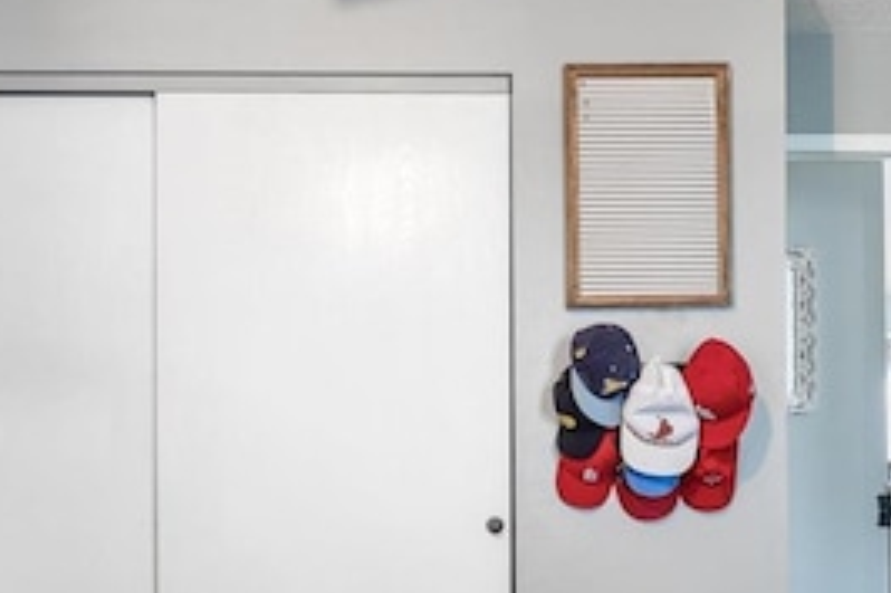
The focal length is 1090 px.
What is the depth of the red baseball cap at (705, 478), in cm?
276.2
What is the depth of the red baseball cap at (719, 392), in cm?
270.7
